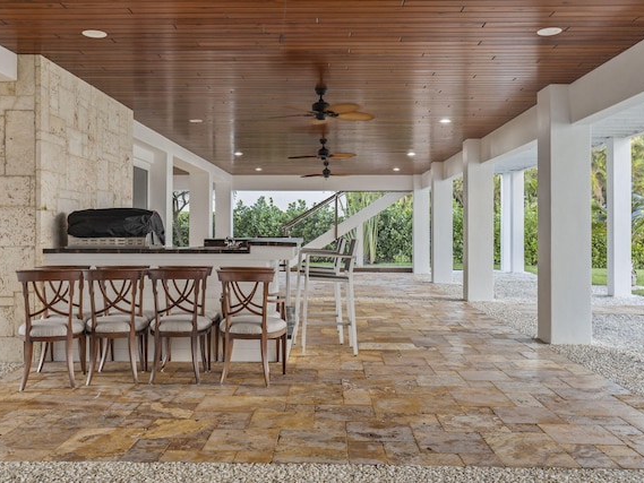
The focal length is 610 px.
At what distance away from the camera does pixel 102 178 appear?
7233mm

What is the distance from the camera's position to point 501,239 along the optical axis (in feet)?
59.3

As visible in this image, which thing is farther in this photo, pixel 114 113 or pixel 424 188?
pixel 424 188

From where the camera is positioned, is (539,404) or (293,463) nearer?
(293,463)

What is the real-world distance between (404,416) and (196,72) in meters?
4.06

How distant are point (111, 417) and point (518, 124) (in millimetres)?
6624

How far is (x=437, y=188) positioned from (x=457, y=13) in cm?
982

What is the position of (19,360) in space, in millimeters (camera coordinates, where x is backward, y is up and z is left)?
(-5823, -1125, 2860)

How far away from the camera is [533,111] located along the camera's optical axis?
7.89m

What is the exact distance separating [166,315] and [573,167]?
465 cm

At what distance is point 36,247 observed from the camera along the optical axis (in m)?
5.84

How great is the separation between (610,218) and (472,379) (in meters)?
7.74

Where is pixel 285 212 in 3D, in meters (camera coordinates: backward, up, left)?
(-19.59, 0.94, 1.15)

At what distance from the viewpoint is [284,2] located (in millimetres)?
4324

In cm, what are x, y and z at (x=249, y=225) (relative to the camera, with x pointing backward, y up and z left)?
(-1955, 50, 230)

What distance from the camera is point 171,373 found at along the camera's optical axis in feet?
17.6

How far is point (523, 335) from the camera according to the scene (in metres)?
7.41

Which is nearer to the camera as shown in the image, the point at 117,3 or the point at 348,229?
the point at 117,3

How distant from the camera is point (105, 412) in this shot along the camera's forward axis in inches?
166

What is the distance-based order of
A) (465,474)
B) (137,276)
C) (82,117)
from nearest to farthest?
(465,474)
(137,276)
(82,117)

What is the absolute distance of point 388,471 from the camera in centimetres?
319

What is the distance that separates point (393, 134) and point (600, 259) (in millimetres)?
10529

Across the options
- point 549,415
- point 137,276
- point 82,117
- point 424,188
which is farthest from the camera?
point 424,188
